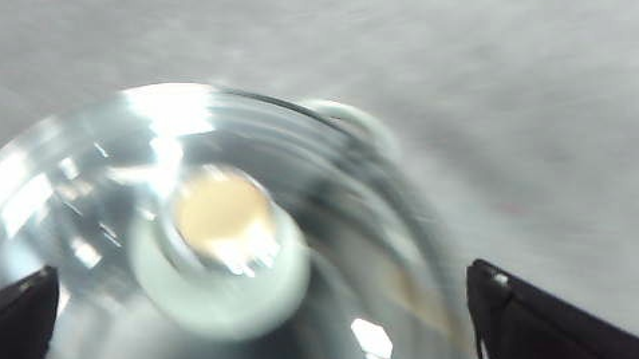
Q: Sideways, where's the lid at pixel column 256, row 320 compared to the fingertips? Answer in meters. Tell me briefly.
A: 0.003 m left.
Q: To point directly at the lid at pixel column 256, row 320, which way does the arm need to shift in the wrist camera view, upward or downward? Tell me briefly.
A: Nudge it down.
